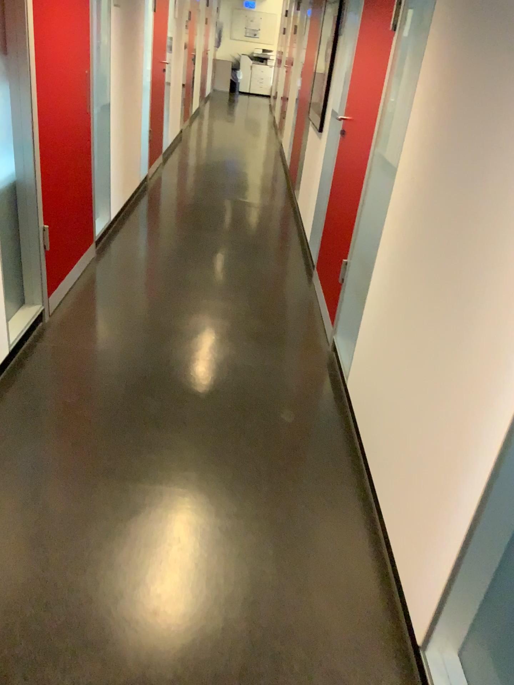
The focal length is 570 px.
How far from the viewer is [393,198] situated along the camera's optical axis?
2.12m

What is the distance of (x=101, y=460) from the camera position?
208cm

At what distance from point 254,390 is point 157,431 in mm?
528

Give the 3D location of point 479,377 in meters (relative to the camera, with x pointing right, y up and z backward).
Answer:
(0.50, -0.09, -1.27)

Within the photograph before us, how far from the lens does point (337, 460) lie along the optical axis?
223cm

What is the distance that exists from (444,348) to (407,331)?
32 cm

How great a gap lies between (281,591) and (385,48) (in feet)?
7.69

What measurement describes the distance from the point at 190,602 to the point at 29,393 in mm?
1195

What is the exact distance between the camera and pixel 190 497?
1969 mm

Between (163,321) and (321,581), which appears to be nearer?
(321,581)

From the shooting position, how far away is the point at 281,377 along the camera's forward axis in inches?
108

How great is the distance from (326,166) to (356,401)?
2.25 metres

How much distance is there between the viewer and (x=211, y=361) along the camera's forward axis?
280 cm

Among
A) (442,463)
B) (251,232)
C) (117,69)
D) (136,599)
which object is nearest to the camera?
(442,463)

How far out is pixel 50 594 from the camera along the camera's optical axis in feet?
5.14

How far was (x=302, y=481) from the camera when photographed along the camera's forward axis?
2113mm

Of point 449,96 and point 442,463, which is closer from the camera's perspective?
point 442,463

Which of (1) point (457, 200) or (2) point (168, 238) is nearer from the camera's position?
(1) point (457, 200)

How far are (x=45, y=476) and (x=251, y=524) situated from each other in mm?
730

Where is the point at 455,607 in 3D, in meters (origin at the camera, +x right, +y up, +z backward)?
(0.48, -0.66, -1.37)

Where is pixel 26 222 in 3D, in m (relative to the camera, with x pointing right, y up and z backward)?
(-1.09, 0.54, -2.70)

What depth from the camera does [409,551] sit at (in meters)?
1.60

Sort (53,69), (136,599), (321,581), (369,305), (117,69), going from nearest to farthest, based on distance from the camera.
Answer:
(136,599) → (321,581) → (369,305) → (53,69) → (117,69)
